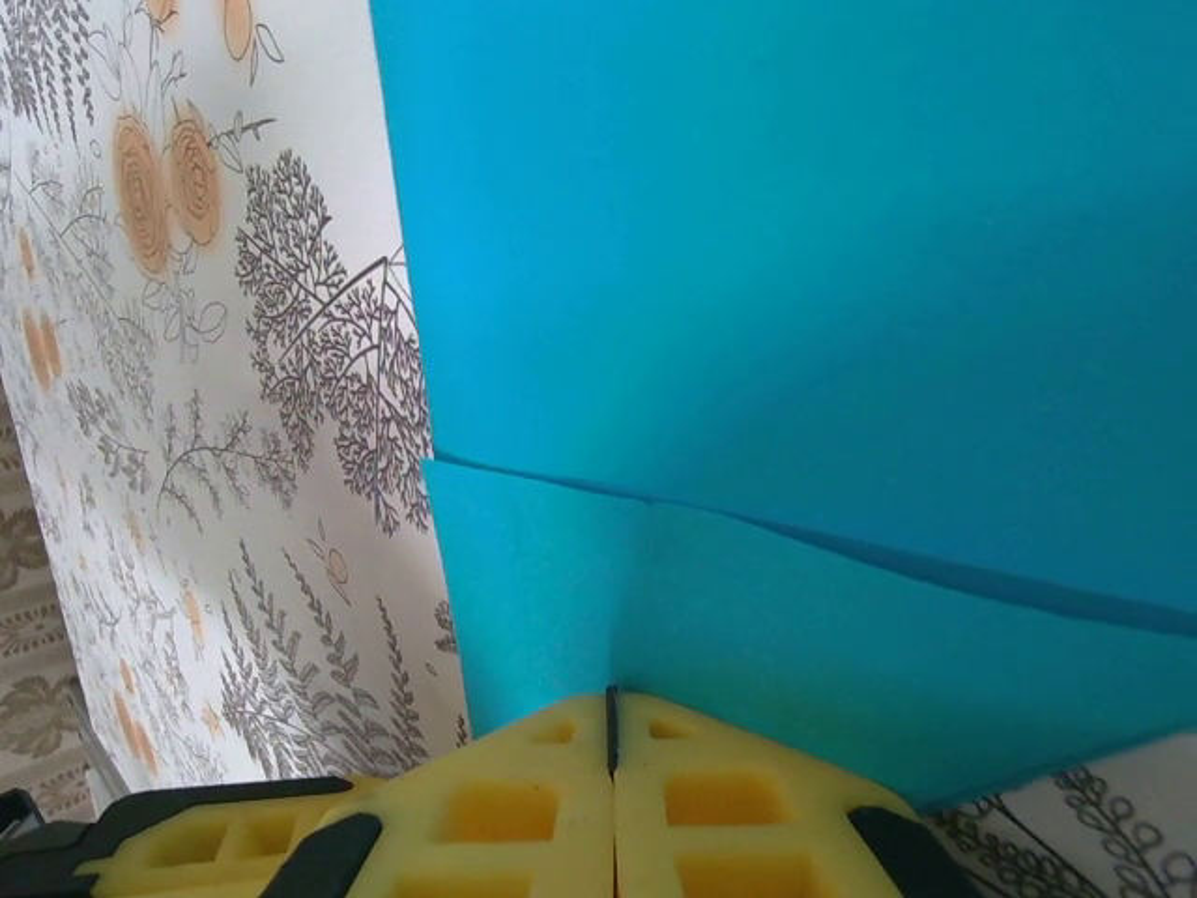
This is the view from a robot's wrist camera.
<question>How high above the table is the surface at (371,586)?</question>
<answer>It's 0 inches up.</answer>
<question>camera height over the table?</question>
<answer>It's 2 inches up.</answer>
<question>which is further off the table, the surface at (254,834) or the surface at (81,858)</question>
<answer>The surface at (81,858) is higher.</answer>
